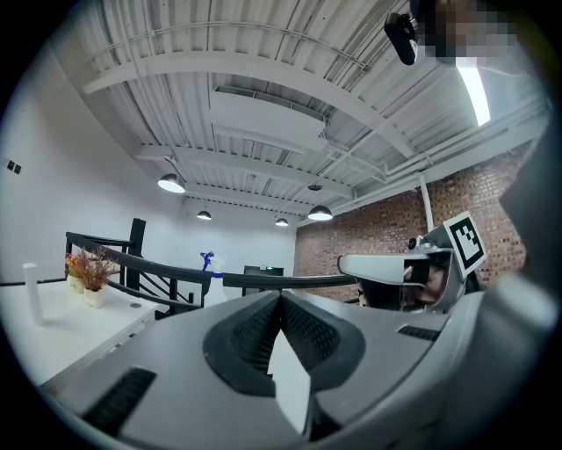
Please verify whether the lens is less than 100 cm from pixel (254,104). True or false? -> false
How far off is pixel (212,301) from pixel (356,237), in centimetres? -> about 555.9 cm
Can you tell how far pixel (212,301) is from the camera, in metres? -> about 0.581 m
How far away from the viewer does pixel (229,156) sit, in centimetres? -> about 373.4 cm
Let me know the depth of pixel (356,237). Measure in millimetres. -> about 4973 mm
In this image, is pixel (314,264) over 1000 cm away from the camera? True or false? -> false
